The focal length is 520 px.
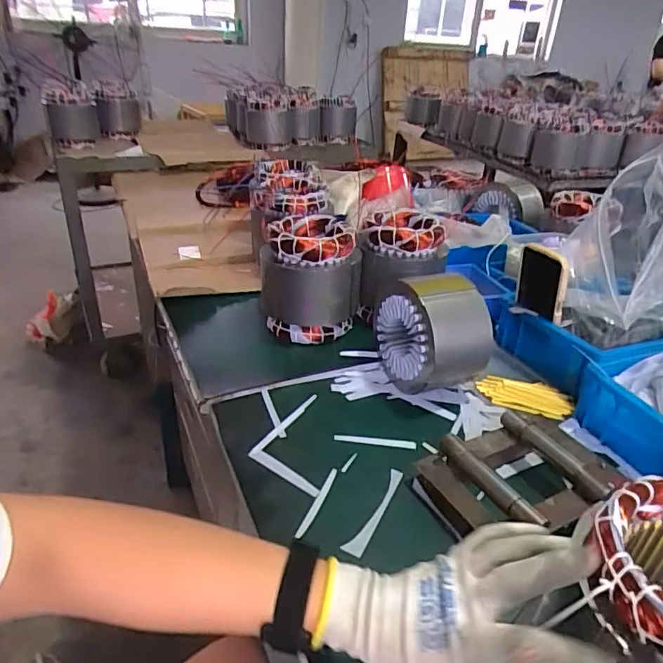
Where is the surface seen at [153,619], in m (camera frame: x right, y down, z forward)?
(-0.118, 0.191, 0.343)

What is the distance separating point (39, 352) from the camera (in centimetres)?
219.6

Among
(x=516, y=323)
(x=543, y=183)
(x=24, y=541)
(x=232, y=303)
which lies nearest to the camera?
(x=24, y=541)

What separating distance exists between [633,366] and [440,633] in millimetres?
512

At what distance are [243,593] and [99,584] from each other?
0.091 m

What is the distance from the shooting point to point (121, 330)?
1967 mm

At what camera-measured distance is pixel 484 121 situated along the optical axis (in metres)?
1.979

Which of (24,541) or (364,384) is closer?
(24,541)

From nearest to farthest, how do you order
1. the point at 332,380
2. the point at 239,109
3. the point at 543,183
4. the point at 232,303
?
the point at 332,380 < the point at 232,303 < the point at 543,183 < the point at 239,109

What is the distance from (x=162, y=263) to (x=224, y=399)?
50.3 cm

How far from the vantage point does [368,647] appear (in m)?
0.334

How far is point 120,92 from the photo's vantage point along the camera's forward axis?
1896 millimetres

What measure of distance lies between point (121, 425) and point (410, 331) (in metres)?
1.437

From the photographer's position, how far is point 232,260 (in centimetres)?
109.0

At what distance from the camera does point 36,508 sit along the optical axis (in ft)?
1.090

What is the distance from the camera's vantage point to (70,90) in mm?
1729

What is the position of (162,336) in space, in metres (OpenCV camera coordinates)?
(-0.511, 0.016, 1.560)

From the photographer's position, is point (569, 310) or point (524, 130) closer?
point (569, 310)

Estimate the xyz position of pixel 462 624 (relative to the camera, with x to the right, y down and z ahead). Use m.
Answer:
(0.080, 0.178, 0.313)

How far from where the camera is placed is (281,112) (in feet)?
6.115

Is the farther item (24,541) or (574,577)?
(24,541)

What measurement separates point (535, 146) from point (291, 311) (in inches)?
49.98

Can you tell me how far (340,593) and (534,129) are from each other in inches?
69.28
